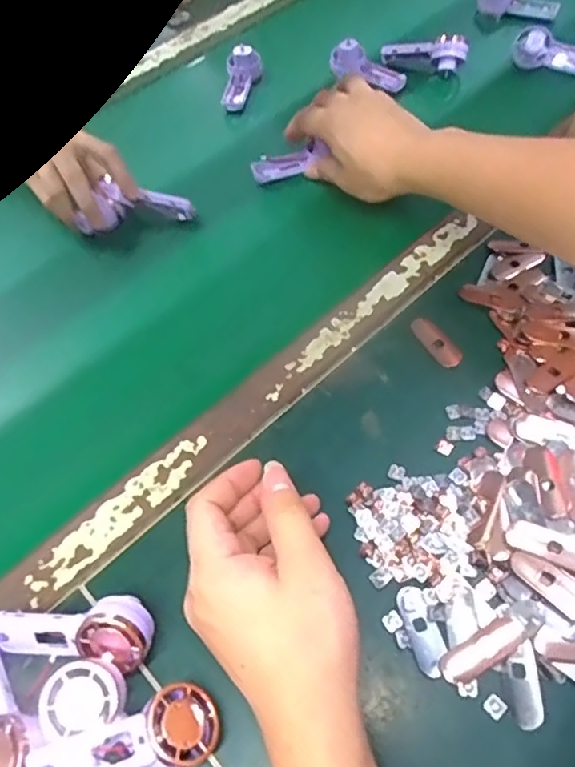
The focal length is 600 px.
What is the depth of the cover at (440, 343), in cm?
46.7
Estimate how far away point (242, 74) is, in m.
0.65
